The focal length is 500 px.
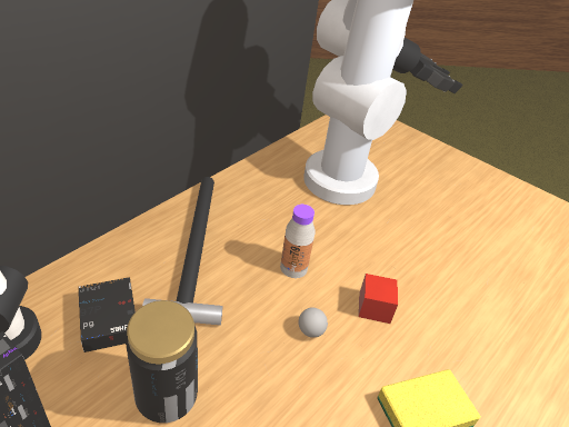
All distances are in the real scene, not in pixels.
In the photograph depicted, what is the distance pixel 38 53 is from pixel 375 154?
0.672 m

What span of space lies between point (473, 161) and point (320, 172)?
0.356m

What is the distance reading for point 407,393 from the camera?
64.3 centimetres

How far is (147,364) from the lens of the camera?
517 mm

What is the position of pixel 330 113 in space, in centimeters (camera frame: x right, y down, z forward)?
(7.8, -17.0, 85.2)

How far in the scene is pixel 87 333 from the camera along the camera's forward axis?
0.639 m

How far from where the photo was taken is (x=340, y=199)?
0.916 metres

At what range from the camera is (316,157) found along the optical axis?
38.23 inches

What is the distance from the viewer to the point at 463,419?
0.629 m

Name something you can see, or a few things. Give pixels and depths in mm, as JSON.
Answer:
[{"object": "hammer", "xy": [195, 260], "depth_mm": 758}, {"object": "sponge", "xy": [427, 408], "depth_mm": 632}, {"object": "ball", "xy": [312, 323], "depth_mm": 689}, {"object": "block", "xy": [378, 298], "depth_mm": 721}]

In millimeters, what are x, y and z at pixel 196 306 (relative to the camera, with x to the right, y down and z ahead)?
(-123, 128, 695)

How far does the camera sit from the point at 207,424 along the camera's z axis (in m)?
0.608

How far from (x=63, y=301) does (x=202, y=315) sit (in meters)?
0.206

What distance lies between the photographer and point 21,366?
472 millimetres
